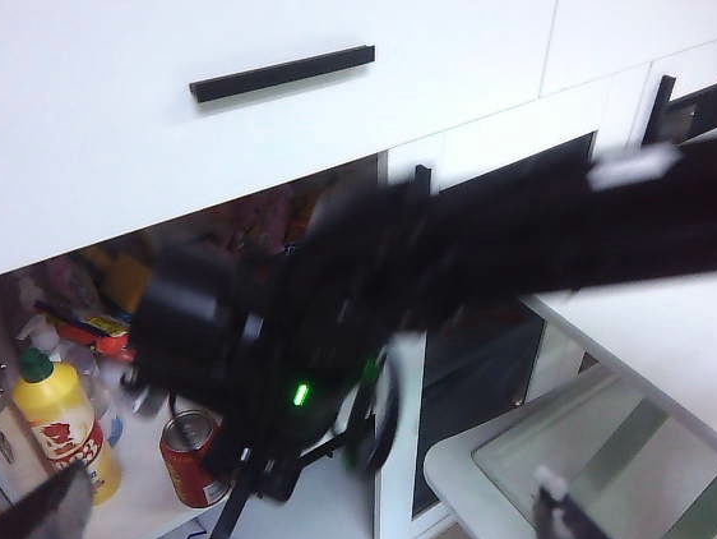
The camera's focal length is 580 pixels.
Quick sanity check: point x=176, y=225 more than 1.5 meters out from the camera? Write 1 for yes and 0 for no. 0
